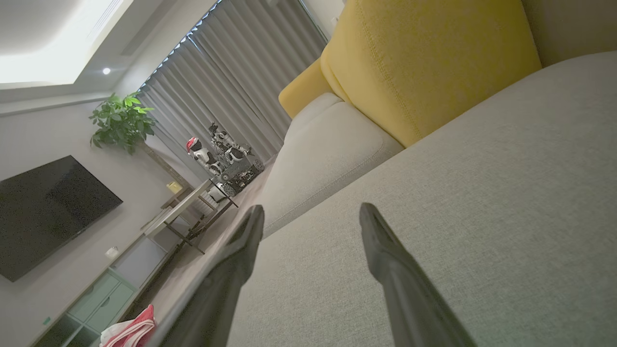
1. How far does the camera sit from the point at <338, 310>?
approx. 9.9 inches
2. What's the distance from my viewpoint to the point at <374, 189>?
approx. 15.3 inches
3. Depth check: is the point at <147, 293> in front of the point at <389, 49> from the camera's point of view?
no
4. What's the depth of the point at <370, 181> in this frame?
approx. 16.8 inches
5. At what distance from the camera does the point at <203, 239> appear?
approx. 102.6 inches
6. What's the distance from my viewpoint to the point at <309, 202>?
approx. 26.3 inches
